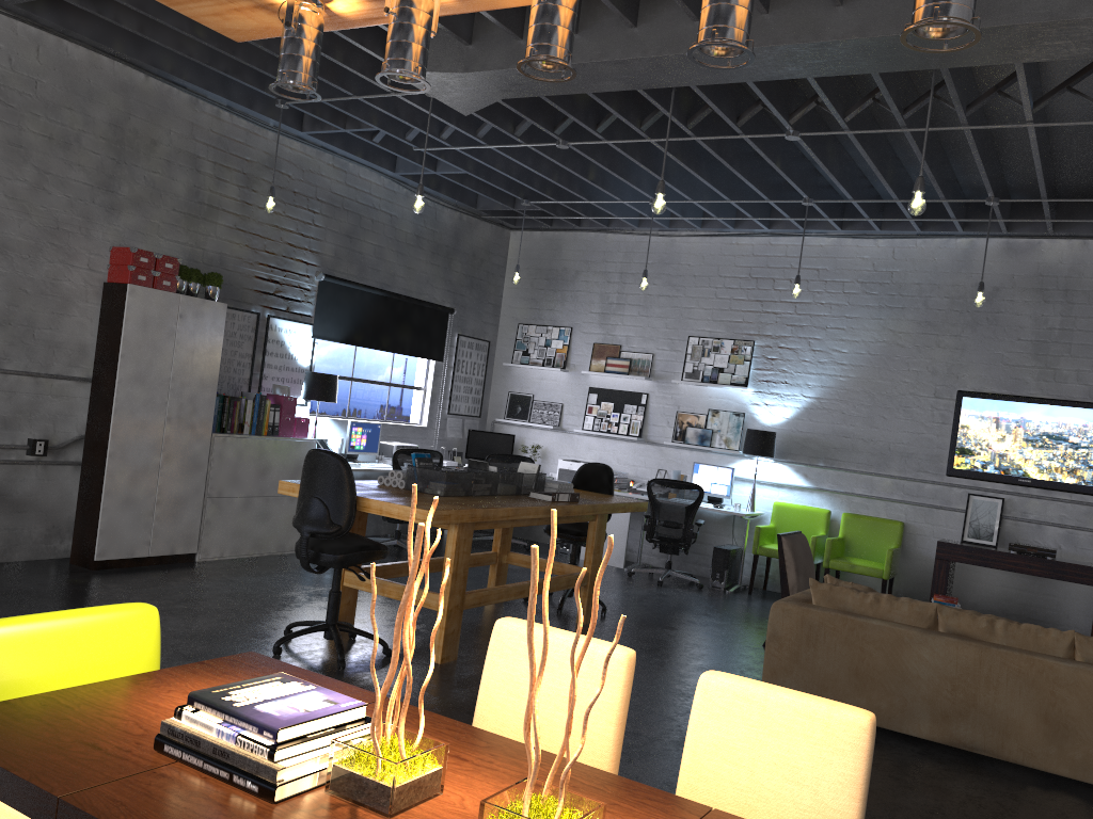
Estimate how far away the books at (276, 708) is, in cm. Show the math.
Opposite edges: (188, 697), (365, 716)
Actual size ≈ 35.0 cm
Size in pixels = sqrt((365 - 188)^2 + (716 - 697)^2) = 178 px
Focal length ≈ 950 px
Depth = focal length * actual size / size in pixels = 950 * 35.0 / 178 = 186.8 cm
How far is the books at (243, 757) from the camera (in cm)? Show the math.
Opposite edges: (159, 733), (328, 765)
Actual size ≈ 33.6 cm
Size in pixels = sqrt((328 - 159)^2 + (765 - 733)^2) = 172 px
Depth = focal length * actual size / size in pixels = 950 * 33.6 / 172 = 185.6 cm
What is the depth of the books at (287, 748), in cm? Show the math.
Opposite edges: (174, 717), (367, 731)
Actual size ≈ 37.9 cm
Size in pixels = sqrt((367 - 174)^2 + (731 - 717)^2) = 194 px
Depth = focal length * actual size / size in pixels = 950 * 37.9 / 194 = 185.6 cm
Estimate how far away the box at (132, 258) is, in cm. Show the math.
Opposite edges: (110, 254), (155, 260)
Actual size ≈ 33.0 cm
Size in pixels = sqrt((155 - 110)^2 + (260 - 254)^2) = 45 px
Depth = focal length * actual size / size in pixels = 950 * 33.0 / 45 = 696.7 cm
